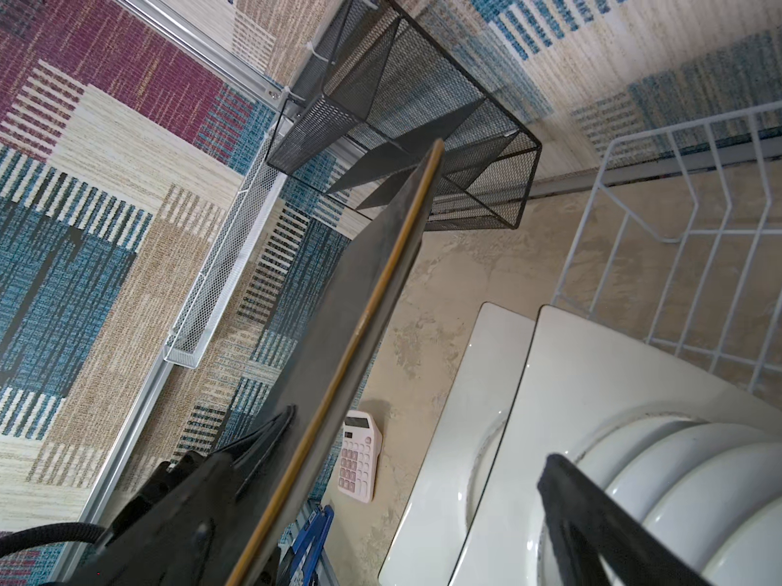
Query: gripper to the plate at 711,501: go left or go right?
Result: right
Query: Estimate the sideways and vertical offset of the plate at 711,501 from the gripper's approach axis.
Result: right by 15.9 cm, down by 7.2 cm
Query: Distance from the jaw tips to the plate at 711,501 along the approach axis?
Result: 3.7 cm
